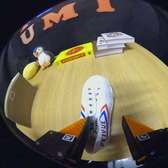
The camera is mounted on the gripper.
[request] What distance is the wooden table located at x=145, y=84 from the camera at? Roughly is fine.
[reply] Roughly 19 centimetres
[request] please estimate depth for the surface at x=104, y=58
Roughly is fine.
[reply] Roughly 36 centimetres
[request] distance from camera to the white canvas shoe located at x=97, y=102? Roughly is fine.
[reply] Roughly 17 centimetres
[request] is the yellow book located at x=74, y=54 more distant from the lens than the surface at x=63, y=79
Return a boolean.
[reply] True
[request] Which of the surface at x=115, y=91 or the surface at x=147, y=57 is the shorter distance from the camera?
[reply] The surface at x=115, y=91
[request] Check whether the distance from the camera to the surface at x=90, y=107 exceeds 9 centimetres. Return a boolean.
[reply] True
